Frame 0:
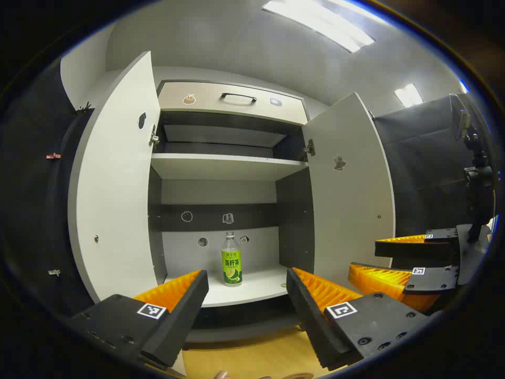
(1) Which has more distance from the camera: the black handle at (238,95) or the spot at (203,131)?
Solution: Between the spot at (203,131) and the black handle at (238,95), the object deeper in the scene is the spot at (203,131).
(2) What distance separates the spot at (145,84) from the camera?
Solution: The scene depth at the spot at (145,84) is 22.8 cm.
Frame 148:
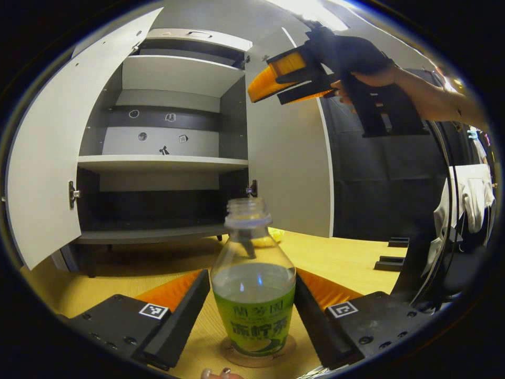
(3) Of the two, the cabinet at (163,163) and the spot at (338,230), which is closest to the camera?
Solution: Of the cabinet at (163,163) and the spot at (338,230), nearest the camera position is the cabinet at (163,163).
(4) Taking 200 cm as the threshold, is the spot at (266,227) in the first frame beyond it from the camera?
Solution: No.
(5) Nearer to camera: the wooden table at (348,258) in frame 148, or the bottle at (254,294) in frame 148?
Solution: Of the wooden table at (348,258) in frame 148 and the bottle at (254,294) in frame 148, nearest the camera position is the bottle.
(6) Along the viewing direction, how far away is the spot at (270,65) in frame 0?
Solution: From the lens, the spot at (270,65) in frame 0 is about 151.3 cm away.
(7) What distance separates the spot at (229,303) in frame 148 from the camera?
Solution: The scene depth at the spot at (229,303) in frame 148 is 8.7 cm.
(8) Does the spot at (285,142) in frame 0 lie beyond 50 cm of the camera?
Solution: Yes.
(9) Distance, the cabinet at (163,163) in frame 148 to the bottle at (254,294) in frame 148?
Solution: In the real scene, the cabinet at (163,163) in frame 148 and the bottle at (254,294) in frame 148 are separated by 40.2 cm, point to point.
